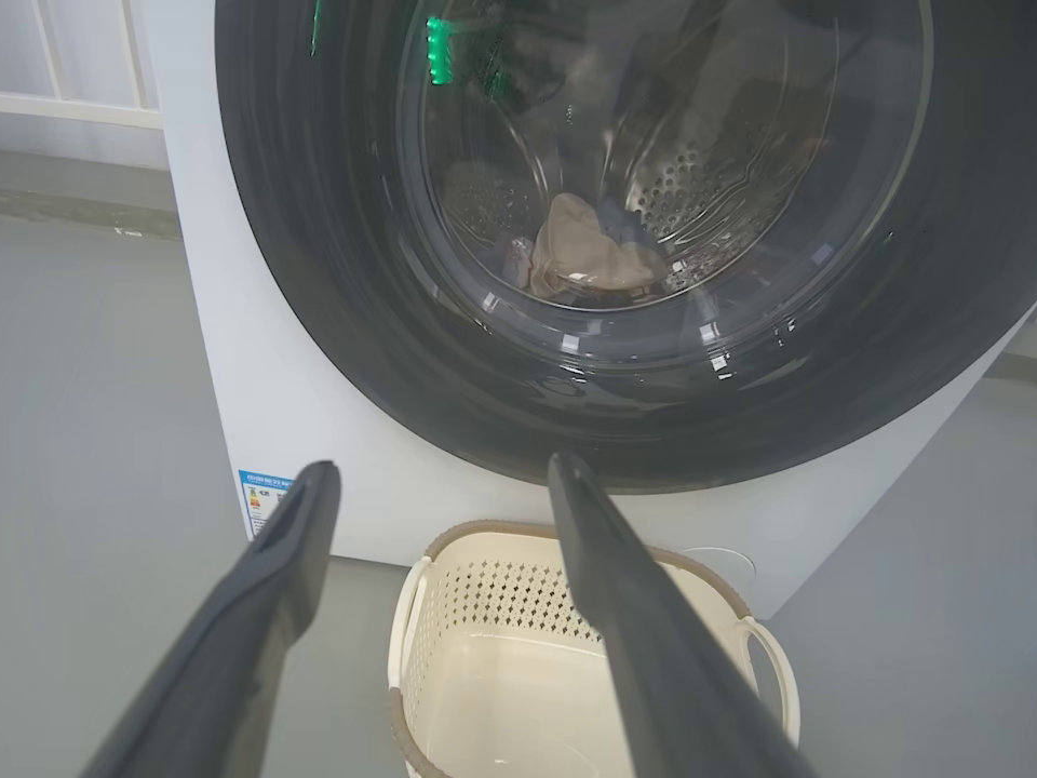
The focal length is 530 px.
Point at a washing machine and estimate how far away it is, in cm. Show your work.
Position in the image: (462, 304)
Opposite edges: (198, 307), (1031, 307)
Size in the image = 1031 - 198 = 833 px
True size ~ 52.7 cm
Depth = focal length * true size / size in the image = 530 * 52.7 / 833 = 33.5 cm
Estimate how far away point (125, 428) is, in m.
0.704
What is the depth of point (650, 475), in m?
0.380
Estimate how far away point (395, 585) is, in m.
0.568
